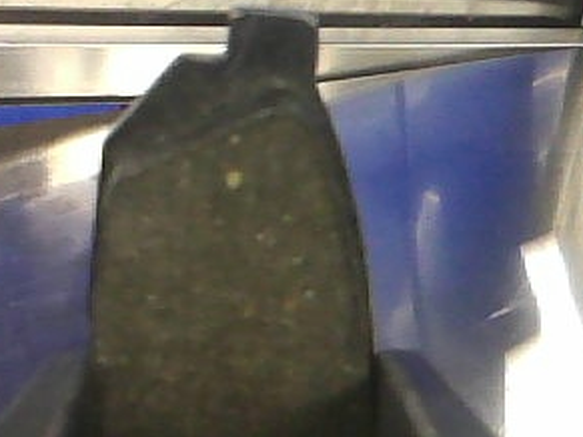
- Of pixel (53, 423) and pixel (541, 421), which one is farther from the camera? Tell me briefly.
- Looks like pixel (541, 421).
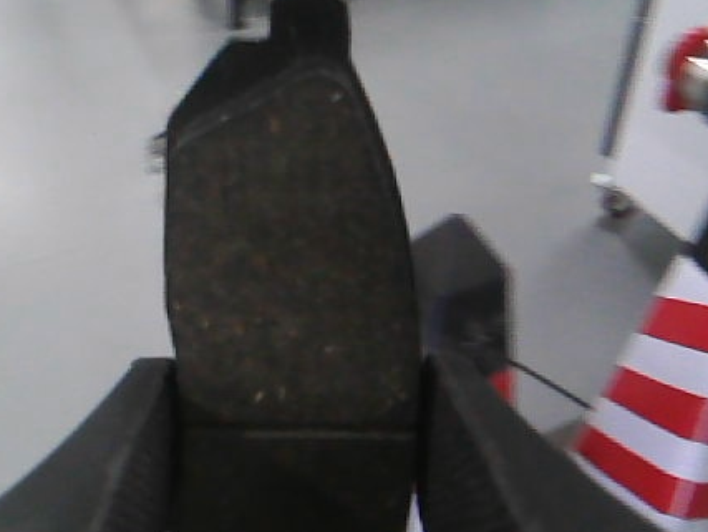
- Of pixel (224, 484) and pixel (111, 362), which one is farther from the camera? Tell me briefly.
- Looks like pixel (111, 362).
